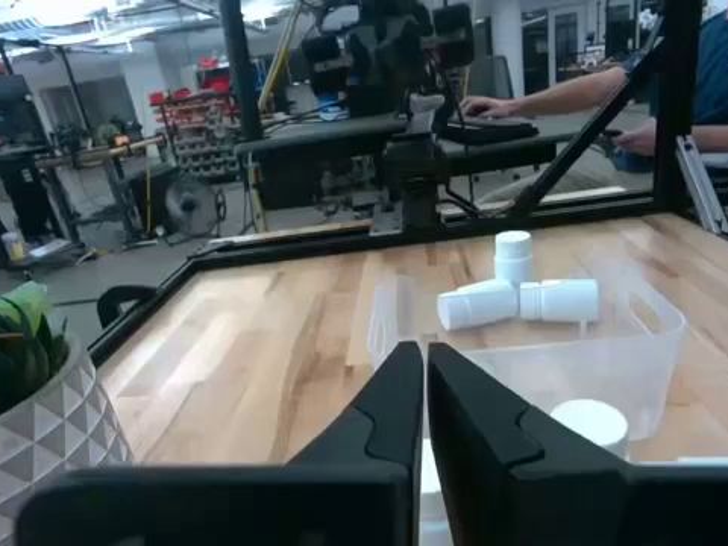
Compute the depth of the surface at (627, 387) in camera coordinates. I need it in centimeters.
31 cm
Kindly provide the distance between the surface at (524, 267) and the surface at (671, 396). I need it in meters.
0.17 m
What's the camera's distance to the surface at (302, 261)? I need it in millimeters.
722 mm
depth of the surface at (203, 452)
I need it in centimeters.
35 cm
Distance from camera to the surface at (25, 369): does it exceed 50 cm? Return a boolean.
False
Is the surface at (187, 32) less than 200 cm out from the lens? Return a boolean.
False
